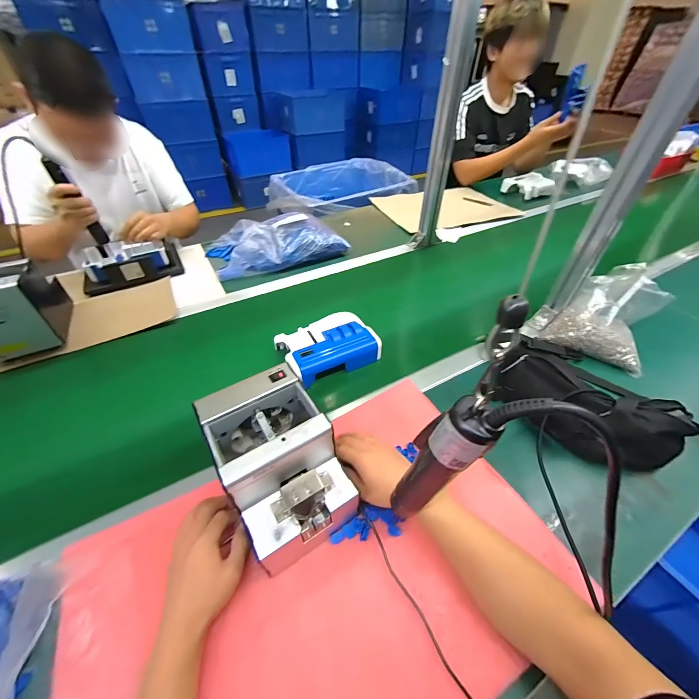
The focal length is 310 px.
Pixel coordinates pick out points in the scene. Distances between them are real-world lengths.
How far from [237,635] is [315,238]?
2.742 feet

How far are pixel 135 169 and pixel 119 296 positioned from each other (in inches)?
18.80

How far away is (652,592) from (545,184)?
4.551 ft

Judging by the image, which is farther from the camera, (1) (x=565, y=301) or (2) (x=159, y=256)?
(2) (x=159, y=256)

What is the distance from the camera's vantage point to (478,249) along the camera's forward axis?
102.3cm

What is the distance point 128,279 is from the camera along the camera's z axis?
0.81 m

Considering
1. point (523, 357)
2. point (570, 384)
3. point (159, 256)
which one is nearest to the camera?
point (570, 384)

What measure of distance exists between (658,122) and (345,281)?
724mm

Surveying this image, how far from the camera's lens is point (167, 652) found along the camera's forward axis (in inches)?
11.40

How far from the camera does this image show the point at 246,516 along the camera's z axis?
34.1 cm

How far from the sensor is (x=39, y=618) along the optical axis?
11.68 inches

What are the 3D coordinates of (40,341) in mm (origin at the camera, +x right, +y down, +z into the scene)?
(-604, -15, 614)

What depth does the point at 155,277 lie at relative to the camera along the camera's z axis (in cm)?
81.8

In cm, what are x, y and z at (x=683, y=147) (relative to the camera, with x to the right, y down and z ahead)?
(166.4, -100.3, 156.2)

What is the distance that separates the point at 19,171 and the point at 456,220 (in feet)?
4.47

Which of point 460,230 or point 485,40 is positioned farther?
point 485,40

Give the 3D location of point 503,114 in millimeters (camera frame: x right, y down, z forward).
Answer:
(683, -1044, 1394)

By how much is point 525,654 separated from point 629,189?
2.148ft

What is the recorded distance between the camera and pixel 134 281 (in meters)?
0.79

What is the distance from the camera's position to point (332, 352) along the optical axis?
58.1 cm

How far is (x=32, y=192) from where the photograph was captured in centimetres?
84.1

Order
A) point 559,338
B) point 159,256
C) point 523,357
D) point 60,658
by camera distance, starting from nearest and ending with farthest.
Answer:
point 60,658 < point 523,357 < point 559,338 < point 159,256
